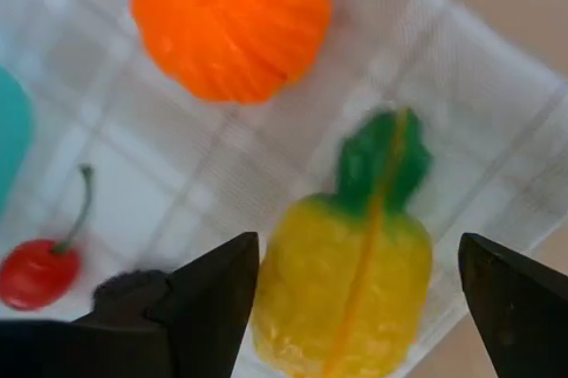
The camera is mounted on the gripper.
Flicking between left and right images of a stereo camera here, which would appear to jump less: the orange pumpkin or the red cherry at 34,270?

the red cherry

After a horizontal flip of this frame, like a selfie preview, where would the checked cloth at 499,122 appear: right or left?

left

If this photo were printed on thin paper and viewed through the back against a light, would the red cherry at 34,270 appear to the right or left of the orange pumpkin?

right

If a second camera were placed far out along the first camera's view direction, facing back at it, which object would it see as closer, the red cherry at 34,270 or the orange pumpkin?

the red cherry

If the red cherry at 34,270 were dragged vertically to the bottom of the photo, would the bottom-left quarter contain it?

yes

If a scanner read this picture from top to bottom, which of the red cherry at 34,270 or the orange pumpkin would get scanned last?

the red cherry

